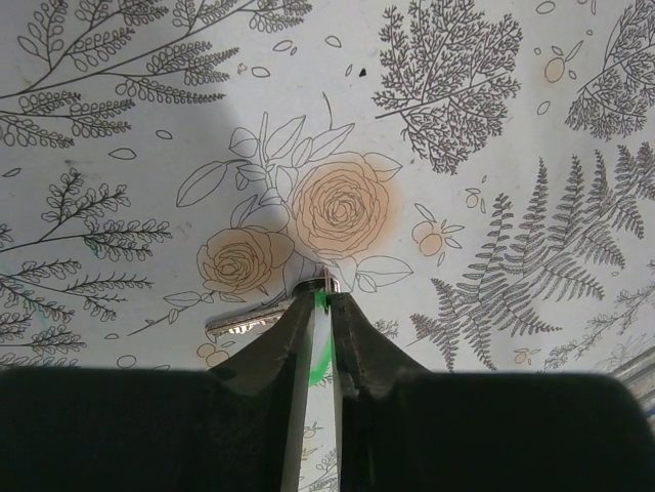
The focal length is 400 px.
For this image, determine the depth of the spot at pixel column 288, row 111.
12.7 cm

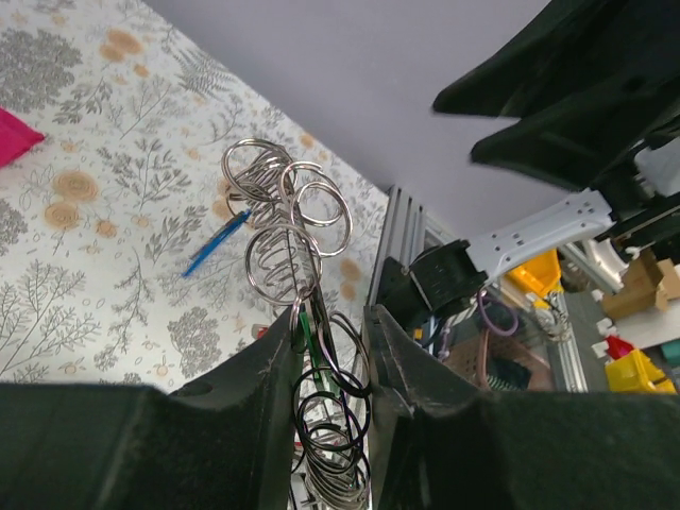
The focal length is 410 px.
For this image, determine the depth of the spot at pixel column 256, row 413.
6.2 cm

